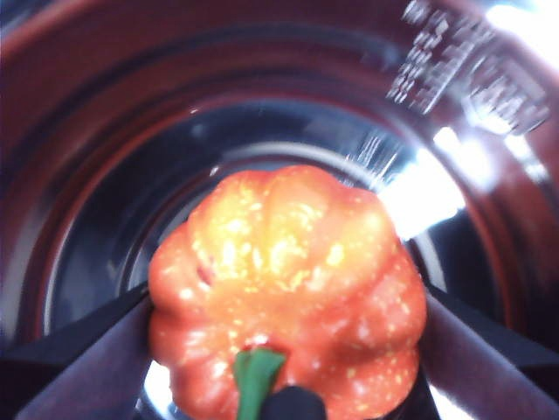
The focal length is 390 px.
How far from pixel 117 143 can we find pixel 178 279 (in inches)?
3.42

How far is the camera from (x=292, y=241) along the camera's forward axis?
0.091m

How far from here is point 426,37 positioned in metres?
0.124

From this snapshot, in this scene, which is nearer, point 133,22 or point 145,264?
point 133,22

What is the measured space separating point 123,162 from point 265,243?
0.333ft

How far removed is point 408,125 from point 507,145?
38 millimetres

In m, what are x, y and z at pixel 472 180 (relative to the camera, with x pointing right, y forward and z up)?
(0.070, 0.150, 0.011)

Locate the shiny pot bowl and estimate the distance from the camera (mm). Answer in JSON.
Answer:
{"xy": [105, 157], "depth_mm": 160}

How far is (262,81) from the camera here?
0.530 feet

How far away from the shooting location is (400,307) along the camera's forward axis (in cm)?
9.6

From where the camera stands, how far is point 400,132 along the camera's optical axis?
0.531 feet

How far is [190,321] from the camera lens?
0.320 ft

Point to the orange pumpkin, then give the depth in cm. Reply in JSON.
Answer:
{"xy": [288, 289], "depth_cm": 9.0}

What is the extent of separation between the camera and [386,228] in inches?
3.99

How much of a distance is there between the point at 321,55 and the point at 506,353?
0.114 meters

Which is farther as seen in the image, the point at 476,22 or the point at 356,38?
the point at 356,38

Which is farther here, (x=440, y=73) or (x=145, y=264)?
(x=145, y=264)

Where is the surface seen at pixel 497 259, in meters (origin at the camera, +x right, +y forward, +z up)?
(0.080, 0.150, -0.019)

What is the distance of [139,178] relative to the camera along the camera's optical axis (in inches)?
6.85
